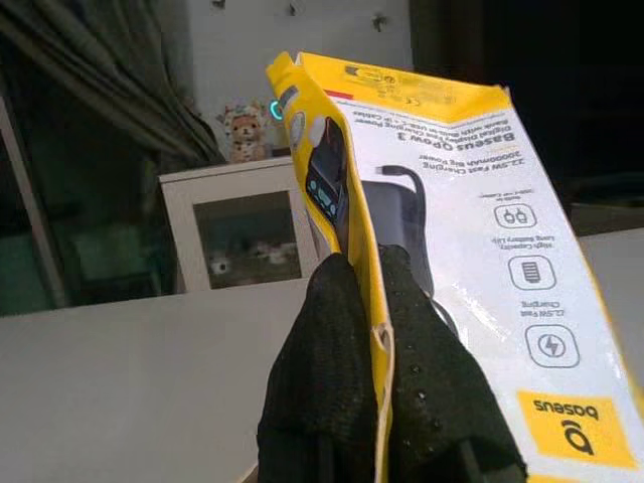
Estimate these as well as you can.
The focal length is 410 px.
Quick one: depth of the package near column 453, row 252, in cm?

13.7 centimeters

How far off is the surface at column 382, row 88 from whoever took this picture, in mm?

184 millimeters

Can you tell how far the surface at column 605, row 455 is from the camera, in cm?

9.0 centimeters

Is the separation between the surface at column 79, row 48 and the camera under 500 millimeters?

nope

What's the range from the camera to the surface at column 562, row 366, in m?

0.106 meters

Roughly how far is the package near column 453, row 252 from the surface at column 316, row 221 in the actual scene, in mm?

47 millimeters

